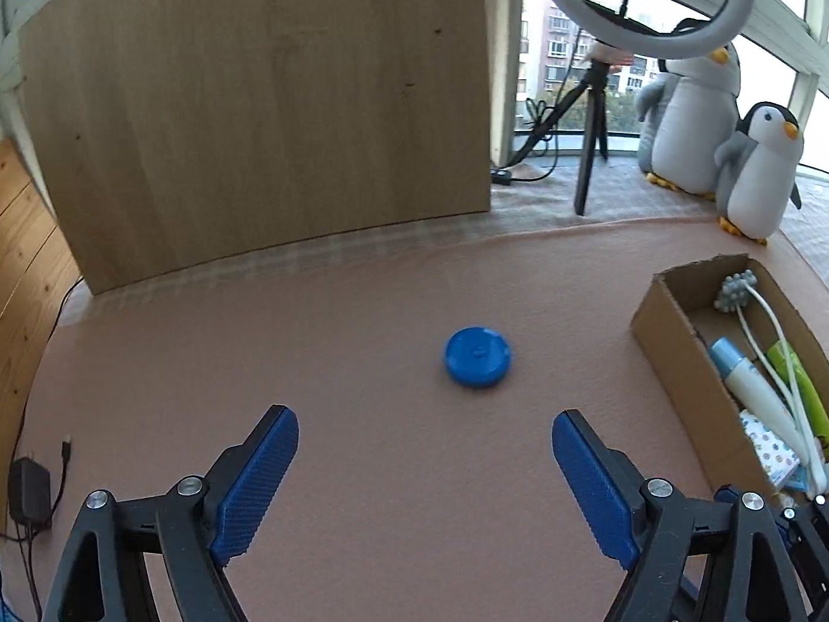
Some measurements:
object width the blue round lid at pixel (x=477, y=354) - 1.9 in
